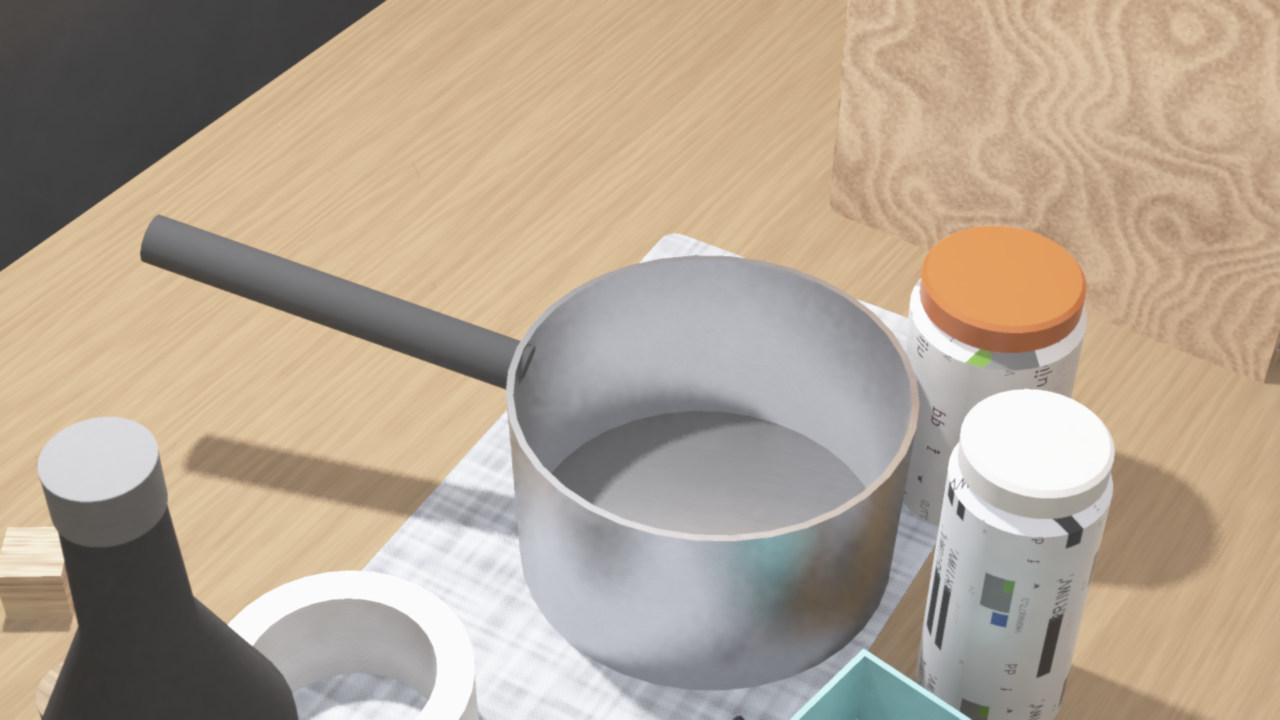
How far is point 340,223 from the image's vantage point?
1.06 meters

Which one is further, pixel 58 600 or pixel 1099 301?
pixel 1099 301

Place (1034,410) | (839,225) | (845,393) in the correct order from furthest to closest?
(839,225)
(845,393)
(1034,410)

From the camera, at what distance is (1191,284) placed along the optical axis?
38.01 inches

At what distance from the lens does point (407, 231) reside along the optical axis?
105.5 cm

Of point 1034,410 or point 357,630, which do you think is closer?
point 1034,410

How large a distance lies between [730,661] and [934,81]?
0.32m

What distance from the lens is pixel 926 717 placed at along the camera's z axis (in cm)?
78.8

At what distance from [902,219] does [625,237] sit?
0.472 feet

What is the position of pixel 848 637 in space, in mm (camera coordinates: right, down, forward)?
(88, 117, 851)

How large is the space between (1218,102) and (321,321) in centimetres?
40.7

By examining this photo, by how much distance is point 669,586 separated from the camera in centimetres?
79.2

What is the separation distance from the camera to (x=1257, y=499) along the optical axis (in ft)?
3.02

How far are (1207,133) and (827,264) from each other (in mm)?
211

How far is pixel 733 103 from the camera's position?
1141 millimetres

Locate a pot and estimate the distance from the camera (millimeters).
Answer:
[664,445], 935 millimeters

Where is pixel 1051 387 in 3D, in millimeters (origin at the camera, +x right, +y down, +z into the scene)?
(171, 11, 840)

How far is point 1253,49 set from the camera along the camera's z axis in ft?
2.87
